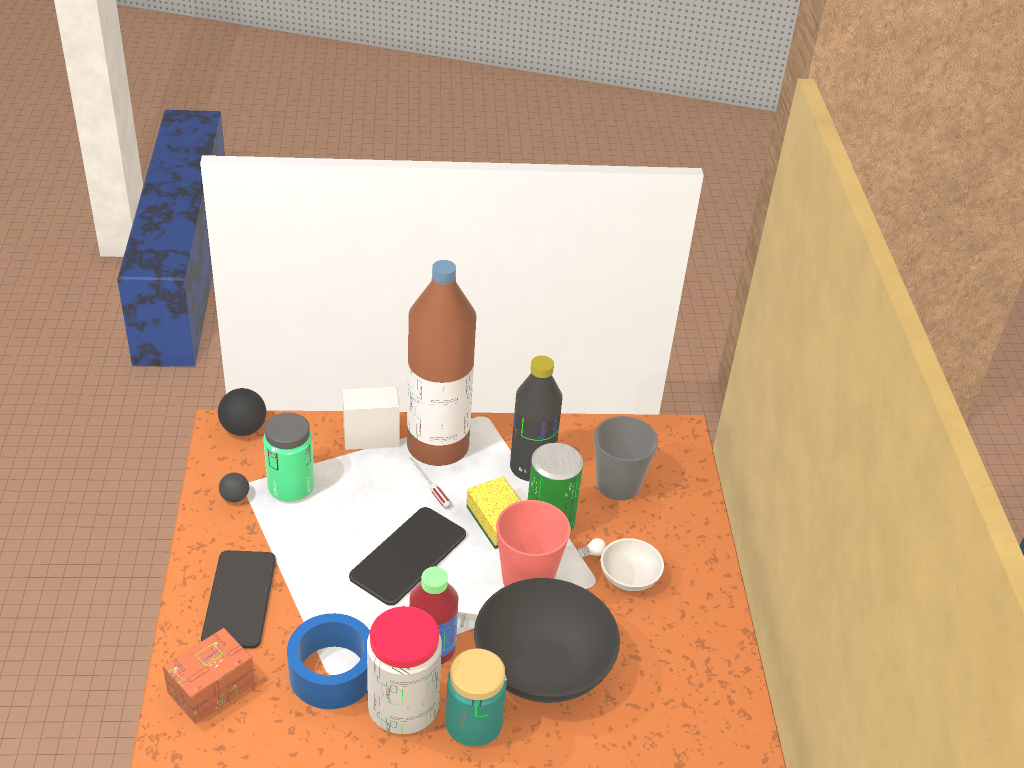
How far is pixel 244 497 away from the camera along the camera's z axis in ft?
5.749

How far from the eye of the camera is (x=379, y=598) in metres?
1.652

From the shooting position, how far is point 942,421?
3.780 ft

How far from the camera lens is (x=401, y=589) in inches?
65.38

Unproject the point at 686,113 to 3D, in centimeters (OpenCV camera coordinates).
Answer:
(51.0, -79.0, 386.9)

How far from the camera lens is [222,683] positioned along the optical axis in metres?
1.504

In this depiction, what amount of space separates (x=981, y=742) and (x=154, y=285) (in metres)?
2.091

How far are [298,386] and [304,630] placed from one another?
78.2cm

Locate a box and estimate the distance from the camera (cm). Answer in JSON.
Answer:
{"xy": [371, 418], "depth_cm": 181.5}

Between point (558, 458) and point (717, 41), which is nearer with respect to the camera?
point (558, 458)

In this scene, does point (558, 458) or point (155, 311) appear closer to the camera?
point (558, 458)

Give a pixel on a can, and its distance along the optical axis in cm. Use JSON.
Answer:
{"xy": [557, 478], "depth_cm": 166.7}

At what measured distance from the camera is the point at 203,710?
4.939 ft

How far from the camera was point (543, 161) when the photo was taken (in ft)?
11.905

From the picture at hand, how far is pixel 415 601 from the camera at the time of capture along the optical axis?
153.4 cm

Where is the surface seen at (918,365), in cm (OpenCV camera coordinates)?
(37.1, -1.7, 120.7)

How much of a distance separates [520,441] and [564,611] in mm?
260

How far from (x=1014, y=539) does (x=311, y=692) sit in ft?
2.674

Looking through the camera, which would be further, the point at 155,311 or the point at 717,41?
the point at 717,41
